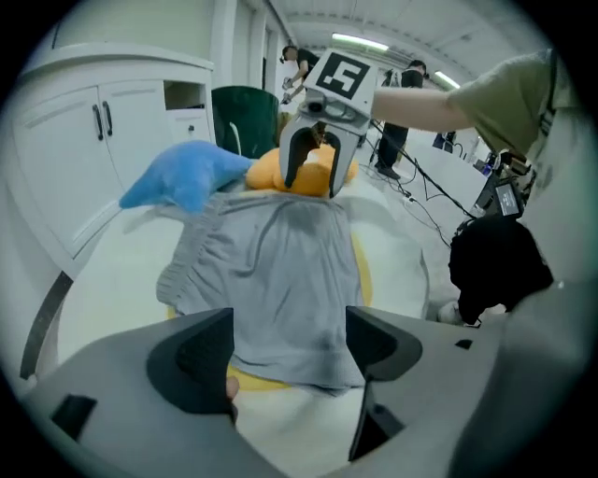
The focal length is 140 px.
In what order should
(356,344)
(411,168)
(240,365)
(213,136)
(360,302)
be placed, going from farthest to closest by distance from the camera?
(411,168) → (213,136) → (360,302) → (240,365) → (356,344)

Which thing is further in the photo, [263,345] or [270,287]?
[270,287]

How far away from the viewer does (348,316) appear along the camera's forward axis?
3.12 inches

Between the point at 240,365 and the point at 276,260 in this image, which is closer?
the point at 240,365

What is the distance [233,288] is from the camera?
0.465ft

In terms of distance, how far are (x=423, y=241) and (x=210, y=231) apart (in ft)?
3.070

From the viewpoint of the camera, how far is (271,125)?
109.9 cm

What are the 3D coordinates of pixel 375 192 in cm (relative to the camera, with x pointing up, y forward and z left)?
(14.0, 37.4, -23.4)

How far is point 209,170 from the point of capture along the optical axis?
0.946 feet

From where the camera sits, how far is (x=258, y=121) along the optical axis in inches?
40.04

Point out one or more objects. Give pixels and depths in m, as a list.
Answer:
- toy (187,177): 0.250 m

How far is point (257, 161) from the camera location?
371 millimetres

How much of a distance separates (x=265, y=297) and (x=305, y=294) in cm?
4.2

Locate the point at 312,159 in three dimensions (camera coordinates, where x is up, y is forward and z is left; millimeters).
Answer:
(199, 317, -40)

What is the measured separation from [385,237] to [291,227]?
0.205 metres

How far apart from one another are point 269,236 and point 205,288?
0.101 meters

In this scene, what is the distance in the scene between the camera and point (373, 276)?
206 mm

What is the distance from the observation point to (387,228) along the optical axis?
0.284 m
